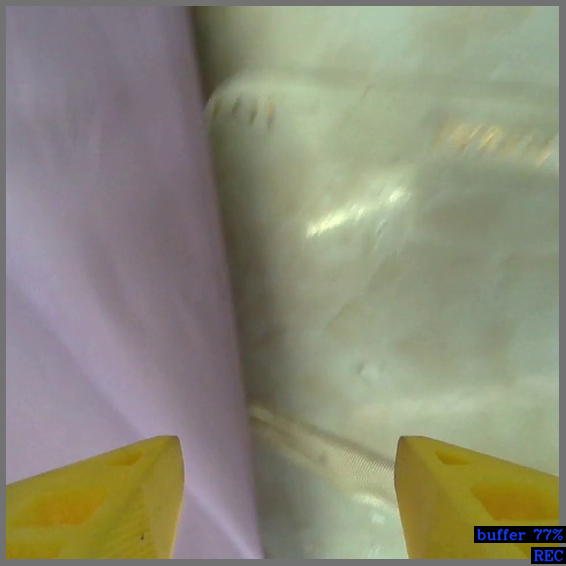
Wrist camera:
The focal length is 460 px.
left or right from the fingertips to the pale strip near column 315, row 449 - Right.
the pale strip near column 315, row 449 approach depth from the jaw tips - 89 mm.
